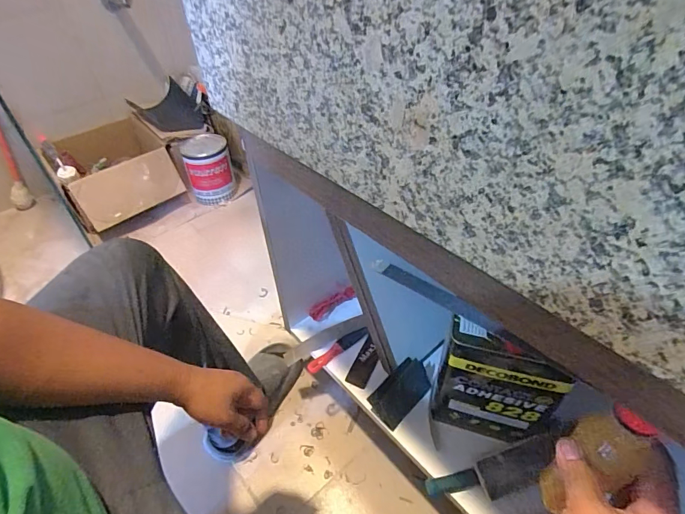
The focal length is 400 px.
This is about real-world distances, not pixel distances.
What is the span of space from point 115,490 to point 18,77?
175.9 centimetres

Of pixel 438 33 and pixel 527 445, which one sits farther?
pixel 527 445

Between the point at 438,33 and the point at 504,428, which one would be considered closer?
the point at 438,33

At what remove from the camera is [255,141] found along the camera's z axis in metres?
0.49

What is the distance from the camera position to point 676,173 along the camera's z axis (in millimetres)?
180

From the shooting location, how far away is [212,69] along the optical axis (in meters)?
0.47

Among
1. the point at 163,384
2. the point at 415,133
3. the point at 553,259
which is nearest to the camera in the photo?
the point at 553,259

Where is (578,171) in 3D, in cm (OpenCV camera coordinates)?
(11.9, -4.3, 21.0)

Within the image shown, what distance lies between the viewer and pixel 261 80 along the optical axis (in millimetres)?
398

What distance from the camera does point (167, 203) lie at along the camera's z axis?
5.037ft

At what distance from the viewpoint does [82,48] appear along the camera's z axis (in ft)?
4.80

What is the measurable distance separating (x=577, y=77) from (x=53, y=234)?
1.70m

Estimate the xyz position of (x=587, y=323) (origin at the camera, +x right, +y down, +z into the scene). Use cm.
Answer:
(14.8, 4.0, 25.2)

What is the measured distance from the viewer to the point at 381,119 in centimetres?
29.9

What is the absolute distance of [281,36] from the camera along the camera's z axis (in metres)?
0.34

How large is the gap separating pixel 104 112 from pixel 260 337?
3.863 ft

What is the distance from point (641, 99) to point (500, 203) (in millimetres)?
91

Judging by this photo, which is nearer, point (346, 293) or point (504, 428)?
point (504, 428)

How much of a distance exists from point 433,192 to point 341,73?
115 mm

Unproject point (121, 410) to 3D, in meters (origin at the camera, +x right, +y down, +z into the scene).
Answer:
(-0.249, 0.172, 0.445)

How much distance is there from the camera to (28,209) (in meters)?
1.48

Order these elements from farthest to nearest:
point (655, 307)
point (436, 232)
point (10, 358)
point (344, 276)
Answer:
point (344, 276)
point (10, 358)
point (436, 232)
point (655, 307)

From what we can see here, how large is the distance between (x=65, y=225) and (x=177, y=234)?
0.45 meters
